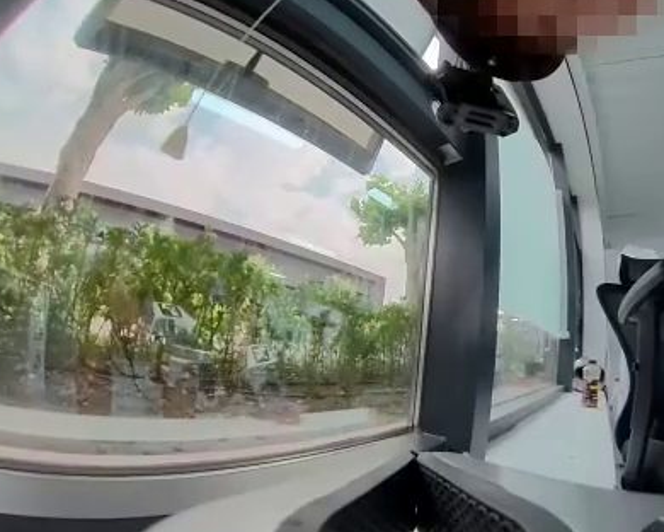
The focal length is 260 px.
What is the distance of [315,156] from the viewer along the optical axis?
39.9 centimetres

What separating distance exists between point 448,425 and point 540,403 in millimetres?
774

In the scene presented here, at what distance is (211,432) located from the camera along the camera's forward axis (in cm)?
26.0

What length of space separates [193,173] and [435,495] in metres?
0.364

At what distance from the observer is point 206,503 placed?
17.6 cm

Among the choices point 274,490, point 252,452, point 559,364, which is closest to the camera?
point 274,490

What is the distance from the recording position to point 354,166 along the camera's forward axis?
439 millimetres

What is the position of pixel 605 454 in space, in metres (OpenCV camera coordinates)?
(0.575, 0.389, 0.248)

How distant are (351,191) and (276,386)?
311mm

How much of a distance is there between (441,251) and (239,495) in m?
0.492

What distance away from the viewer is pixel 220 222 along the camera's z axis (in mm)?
315

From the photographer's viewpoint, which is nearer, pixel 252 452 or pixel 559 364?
pixel 252 452

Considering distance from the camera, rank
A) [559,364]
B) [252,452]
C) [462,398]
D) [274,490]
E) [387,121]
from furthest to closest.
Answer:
1. [559,364]
2. [387,121]
3. [462,398]
4. [252,452]
5. [274,490]

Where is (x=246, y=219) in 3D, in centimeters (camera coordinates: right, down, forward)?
(-10.6, -5.8, 33.1)

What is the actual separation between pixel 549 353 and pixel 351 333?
1.406m

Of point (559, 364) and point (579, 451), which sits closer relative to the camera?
point (579, 451)

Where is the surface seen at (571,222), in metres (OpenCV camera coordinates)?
(1.859, -0.474, 1.534)

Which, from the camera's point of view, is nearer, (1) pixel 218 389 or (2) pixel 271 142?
(1) pixel 218 389

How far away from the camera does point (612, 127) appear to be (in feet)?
4.729

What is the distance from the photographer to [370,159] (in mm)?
459

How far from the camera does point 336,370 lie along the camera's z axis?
360mm

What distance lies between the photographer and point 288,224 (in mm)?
362

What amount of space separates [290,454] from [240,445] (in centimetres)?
6.4
